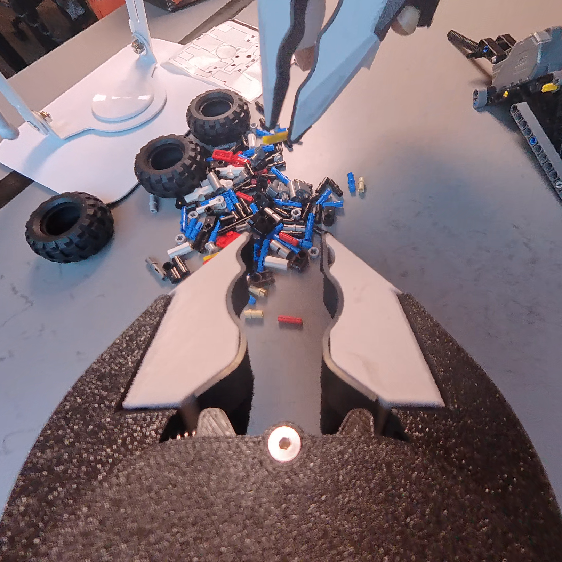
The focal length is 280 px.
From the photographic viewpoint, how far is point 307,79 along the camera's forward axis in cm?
13.9

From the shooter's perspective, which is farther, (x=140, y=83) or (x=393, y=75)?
(x=140, y=83)

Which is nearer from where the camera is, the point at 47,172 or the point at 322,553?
the point at 322,553

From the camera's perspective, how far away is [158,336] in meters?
0.081

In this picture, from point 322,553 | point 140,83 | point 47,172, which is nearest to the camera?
point 322,553

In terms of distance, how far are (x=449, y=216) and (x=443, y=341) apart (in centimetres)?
15.8

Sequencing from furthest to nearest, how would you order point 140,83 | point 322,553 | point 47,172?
1. point 140,83
2. point 47,172
3. point 322,553

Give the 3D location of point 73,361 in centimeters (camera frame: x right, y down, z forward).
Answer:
(-13.3, 5.1, 18.9)

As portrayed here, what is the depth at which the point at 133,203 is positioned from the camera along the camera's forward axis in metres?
0.238

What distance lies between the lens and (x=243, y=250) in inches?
4.79

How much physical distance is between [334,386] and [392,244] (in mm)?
147

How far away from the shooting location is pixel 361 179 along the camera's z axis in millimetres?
214

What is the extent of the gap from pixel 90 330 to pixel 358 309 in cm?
18.8

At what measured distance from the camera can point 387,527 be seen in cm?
4.4

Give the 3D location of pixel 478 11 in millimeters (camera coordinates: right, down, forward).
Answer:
(227, -308, 295)

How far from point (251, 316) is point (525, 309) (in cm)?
17.0

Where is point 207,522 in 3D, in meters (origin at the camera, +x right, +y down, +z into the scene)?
(-0.011, 0.037, 0.045)

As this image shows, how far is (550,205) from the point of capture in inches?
7.55

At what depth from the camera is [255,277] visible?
0.628ft

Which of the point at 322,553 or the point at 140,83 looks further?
the point at 140,83

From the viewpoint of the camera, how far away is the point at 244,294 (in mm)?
106

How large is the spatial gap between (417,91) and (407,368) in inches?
11.51

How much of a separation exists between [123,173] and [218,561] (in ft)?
0.915
